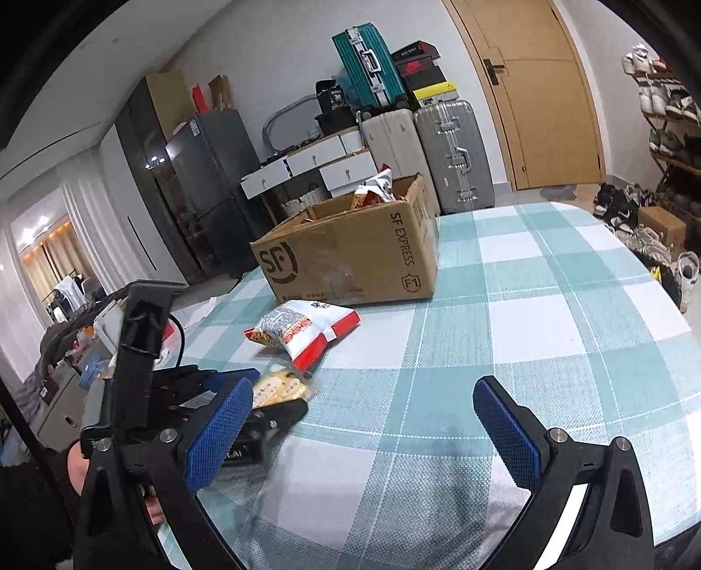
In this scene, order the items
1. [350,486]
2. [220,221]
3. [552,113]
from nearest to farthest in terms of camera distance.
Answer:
[350,486] → [552,113] → [220,221]

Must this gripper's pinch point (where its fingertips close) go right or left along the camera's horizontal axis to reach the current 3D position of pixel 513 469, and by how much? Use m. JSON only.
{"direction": "right", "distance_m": 0.048}

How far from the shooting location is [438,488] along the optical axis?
0.13m

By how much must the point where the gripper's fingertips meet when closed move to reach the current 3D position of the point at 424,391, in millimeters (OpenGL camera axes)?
(47, -32, -70)

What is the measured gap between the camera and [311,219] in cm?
44.4

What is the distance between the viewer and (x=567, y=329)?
7.28 inches

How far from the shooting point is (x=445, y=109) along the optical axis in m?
1.27

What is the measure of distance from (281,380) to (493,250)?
12.01 inches

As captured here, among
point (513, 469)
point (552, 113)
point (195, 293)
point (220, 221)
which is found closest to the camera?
point (513, 469)

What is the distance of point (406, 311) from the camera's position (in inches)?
11.40

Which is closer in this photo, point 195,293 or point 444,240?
point 444,240

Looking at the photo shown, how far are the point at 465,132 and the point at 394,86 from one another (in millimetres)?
555

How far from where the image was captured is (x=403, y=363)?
230 millimetres

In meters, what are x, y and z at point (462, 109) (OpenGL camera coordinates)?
(0.607, 1.179, -1.238)

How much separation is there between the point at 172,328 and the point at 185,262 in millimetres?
2419

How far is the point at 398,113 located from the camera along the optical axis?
135.7 centimetres

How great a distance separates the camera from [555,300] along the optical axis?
216 mm

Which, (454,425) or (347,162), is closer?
(454,425)

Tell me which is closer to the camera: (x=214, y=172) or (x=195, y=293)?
(x=214, y=172)

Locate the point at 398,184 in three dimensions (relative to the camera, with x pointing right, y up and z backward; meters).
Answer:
(0.054, 0.178, -0.373)

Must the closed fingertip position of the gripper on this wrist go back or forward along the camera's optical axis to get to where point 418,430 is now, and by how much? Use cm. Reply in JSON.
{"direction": "forward", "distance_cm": 4.3}

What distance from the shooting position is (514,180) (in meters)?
1.86

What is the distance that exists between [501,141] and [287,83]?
1.91 metres

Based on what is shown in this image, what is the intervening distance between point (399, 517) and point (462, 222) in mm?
442

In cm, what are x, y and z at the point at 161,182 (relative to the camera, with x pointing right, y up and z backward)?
(-219.3, 131.9, -208.5)

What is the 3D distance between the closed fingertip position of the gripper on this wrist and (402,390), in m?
0.09

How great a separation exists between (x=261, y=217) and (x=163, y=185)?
4.421 ft
